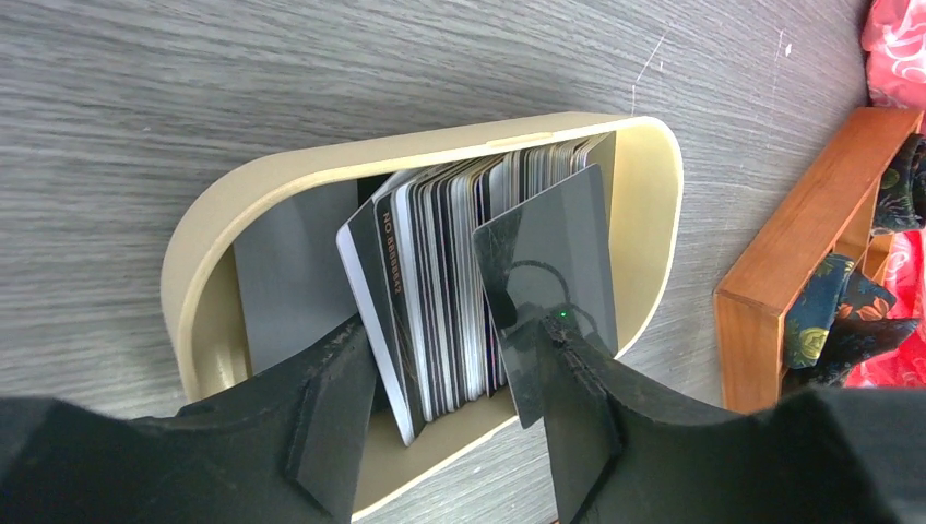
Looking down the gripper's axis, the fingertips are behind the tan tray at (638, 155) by 3.1 inches.
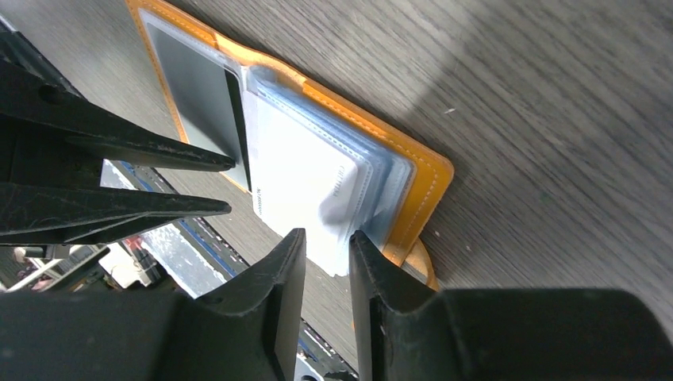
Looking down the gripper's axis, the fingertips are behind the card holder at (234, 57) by 1.6 inches.
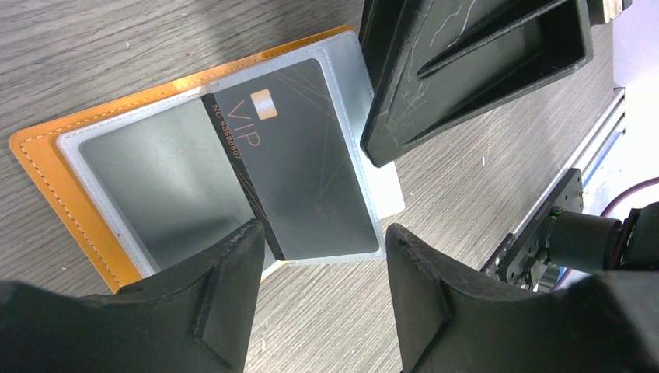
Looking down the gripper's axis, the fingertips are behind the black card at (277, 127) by 0.9 inches.
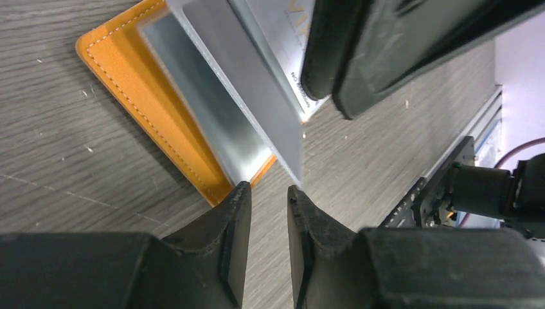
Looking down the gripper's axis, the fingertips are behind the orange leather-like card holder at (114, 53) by 0.6 inches.
